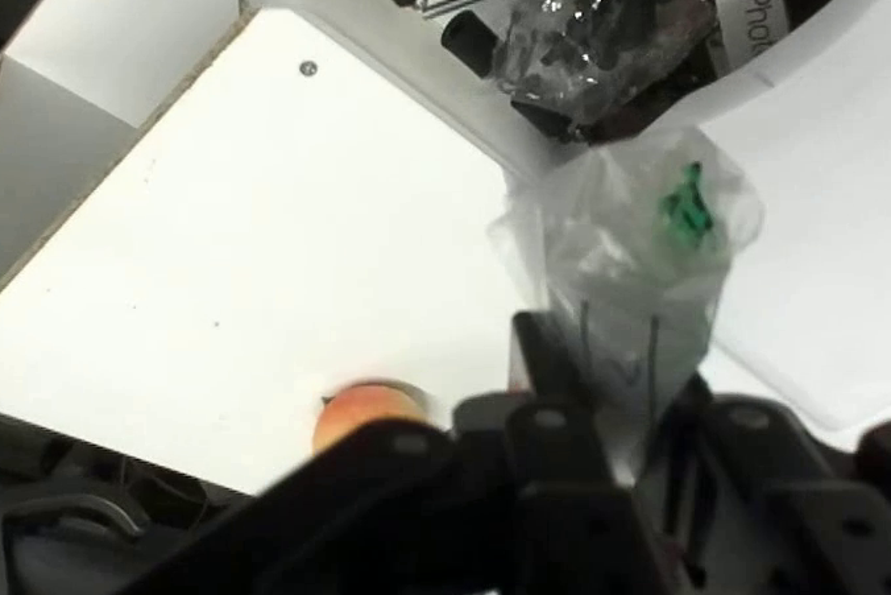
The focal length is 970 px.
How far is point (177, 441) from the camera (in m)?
0.63
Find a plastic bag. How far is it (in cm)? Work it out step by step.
Pixel: (657, 253)
Endpoints: (563, 328), (762, 211)
Apparent span = √((762 - 563)² + (328 - 211)²) = 231 px
True span ≈ 3.7 cm
Depth = focal length × true span / apparent span = 970 × 3.7 / 231 = 15.5 cm
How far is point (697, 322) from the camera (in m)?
0.14
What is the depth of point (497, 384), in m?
0.62
